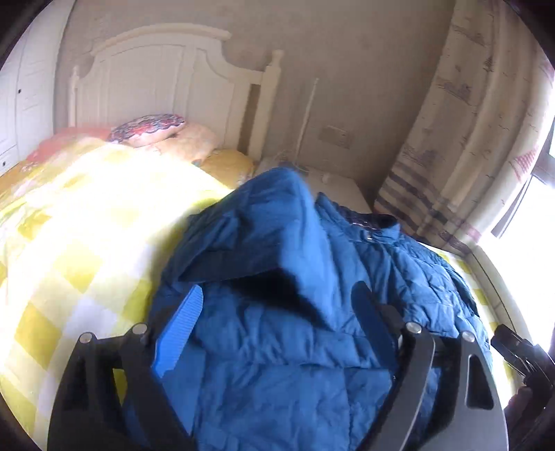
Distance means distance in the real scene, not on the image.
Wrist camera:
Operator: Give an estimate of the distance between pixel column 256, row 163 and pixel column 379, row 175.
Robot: About 67.7 cm, straight-line.
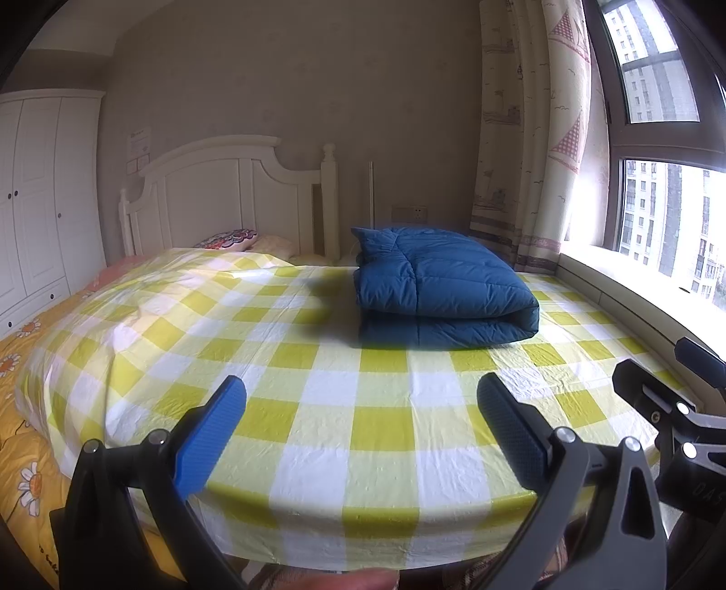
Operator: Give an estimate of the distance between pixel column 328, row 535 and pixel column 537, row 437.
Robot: About 20.3 cm, straight-line.
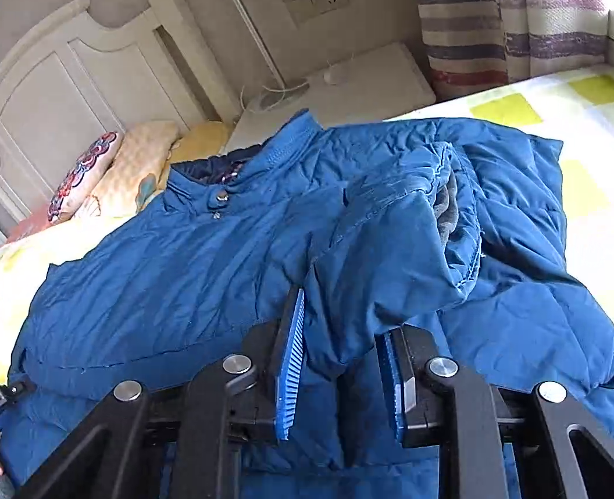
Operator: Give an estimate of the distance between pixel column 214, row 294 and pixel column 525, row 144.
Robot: About 22.4 cm, straight-line.
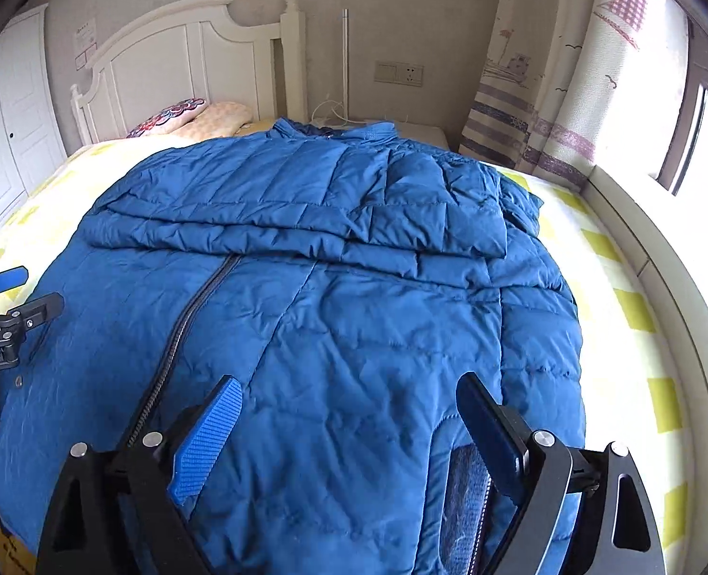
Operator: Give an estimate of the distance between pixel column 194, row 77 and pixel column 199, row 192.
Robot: About 118.8 cm, straight-line.
